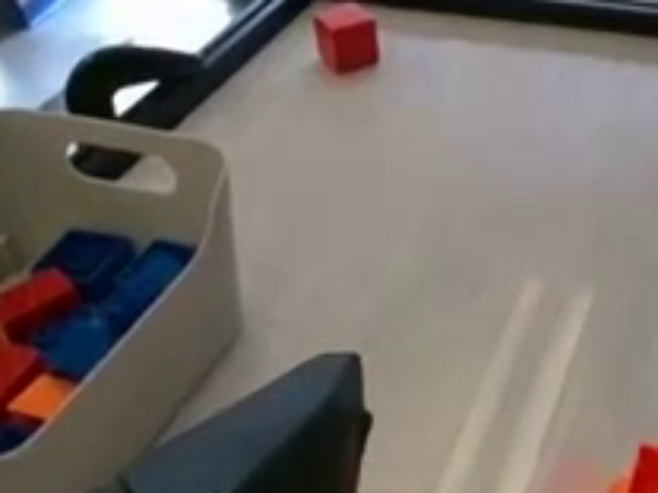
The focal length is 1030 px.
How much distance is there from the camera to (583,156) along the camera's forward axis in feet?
1.780

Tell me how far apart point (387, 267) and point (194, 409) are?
115 millimetres

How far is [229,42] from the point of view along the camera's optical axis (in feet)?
2.194

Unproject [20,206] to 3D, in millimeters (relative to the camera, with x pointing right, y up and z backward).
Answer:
(-139, 18, -501)

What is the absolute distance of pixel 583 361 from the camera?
420 millimetres

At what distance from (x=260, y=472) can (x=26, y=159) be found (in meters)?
0.432

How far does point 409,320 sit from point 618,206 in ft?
0.425

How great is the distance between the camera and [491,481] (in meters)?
0.378

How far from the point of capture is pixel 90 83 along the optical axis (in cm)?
62.4

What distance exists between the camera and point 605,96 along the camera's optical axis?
58.8cm

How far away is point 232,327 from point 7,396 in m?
0.095

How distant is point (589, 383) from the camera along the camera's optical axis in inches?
16.14

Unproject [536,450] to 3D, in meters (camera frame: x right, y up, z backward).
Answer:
(0.081, -0.079, -0.387)

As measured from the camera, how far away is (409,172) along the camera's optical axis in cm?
55.0

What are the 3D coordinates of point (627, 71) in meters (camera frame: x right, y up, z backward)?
(0.185, 0.108, -0.609)

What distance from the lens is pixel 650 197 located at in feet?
1.658

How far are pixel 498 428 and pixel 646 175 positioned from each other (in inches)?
7.56
